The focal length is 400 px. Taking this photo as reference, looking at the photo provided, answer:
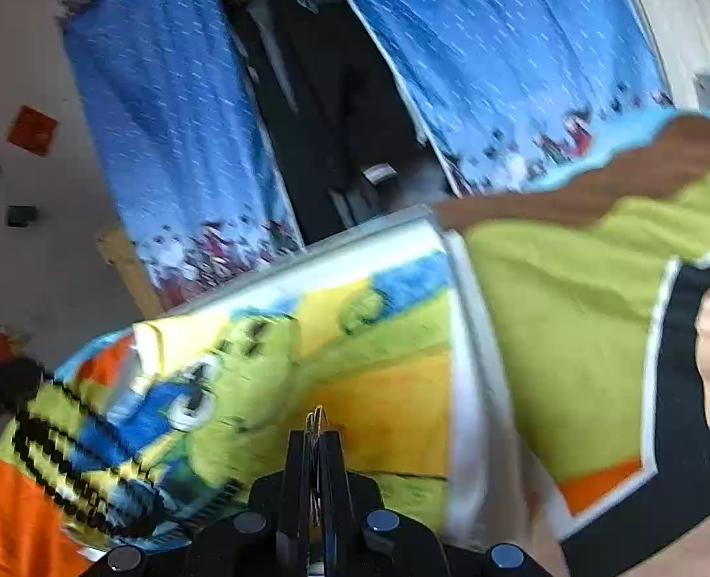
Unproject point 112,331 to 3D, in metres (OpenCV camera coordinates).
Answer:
(-1.436, 0.222, 2.066)

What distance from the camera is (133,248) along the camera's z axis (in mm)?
1190

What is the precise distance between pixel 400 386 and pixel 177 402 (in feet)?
0.705

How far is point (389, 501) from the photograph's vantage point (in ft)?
0.618

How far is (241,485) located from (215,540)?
192 mm

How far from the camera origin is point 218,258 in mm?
1187

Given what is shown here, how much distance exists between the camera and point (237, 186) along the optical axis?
1049 mm

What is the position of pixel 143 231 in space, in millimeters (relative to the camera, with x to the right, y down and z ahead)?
(-686, -206, 1181)

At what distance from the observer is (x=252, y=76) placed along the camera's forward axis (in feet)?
3.051

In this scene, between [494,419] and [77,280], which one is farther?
[77,280]

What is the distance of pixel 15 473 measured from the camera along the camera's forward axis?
352 mm

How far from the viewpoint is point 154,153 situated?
1.084 m

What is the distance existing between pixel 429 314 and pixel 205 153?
38.30 inches

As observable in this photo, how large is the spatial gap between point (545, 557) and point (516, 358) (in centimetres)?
11.7

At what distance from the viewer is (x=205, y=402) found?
1.031 feet

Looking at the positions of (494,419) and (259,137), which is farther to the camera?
(259,137)

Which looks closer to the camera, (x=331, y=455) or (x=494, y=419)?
(x=331, y=455)
